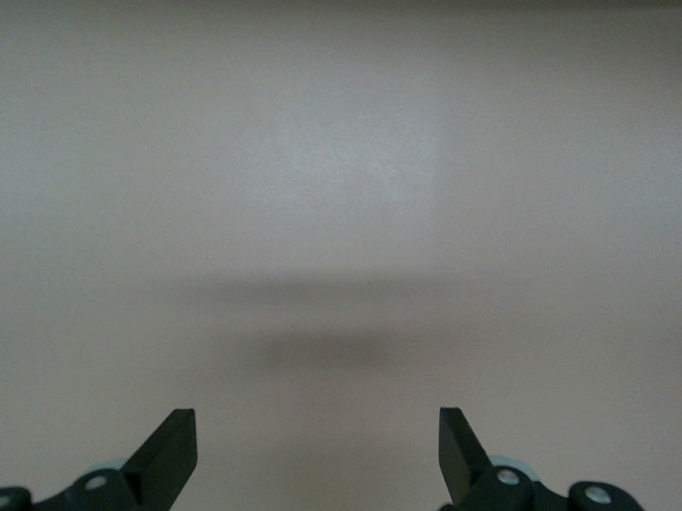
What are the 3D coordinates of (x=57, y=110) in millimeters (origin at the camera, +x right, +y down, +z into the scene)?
(-340, -178, 484)

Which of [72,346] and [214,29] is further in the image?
[72,346]

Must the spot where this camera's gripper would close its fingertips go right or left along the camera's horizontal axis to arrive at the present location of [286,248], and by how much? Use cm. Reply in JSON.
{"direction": "left", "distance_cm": 6.1}

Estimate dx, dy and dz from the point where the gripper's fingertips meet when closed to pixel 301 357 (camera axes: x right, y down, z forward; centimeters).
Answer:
(-4.5, 6.1, 35.9)

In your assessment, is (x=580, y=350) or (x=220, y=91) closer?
(x=220, y=91)

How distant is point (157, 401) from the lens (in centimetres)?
52.4

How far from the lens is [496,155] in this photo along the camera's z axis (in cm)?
50.3

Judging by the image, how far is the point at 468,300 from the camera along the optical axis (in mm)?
521

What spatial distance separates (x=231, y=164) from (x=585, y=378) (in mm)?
527

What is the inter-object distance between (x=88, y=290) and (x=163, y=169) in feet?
0.58

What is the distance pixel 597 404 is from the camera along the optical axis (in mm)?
540

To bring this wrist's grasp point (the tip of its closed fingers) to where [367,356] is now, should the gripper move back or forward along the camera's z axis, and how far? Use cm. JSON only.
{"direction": "forward", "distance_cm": 36.1}

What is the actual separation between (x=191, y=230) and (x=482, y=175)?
36.2cm

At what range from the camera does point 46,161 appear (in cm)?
49.0

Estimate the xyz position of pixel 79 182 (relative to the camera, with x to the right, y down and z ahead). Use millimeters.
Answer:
(-319, -94, 494)

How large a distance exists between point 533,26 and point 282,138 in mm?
327

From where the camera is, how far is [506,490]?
0.324 feet

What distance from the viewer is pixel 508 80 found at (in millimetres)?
493

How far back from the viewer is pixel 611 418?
21.35 inches

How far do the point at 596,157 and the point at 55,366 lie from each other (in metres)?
0.72

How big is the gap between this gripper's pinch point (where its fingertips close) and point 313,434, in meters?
0.41

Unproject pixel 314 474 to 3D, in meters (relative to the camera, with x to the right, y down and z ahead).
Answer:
(-0.039, 0.282, 0.540)

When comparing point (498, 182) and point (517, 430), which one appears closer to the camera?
point (498, 182)

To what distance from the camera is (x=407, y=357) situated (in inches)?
20.74

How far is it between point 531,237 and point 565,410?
234mm
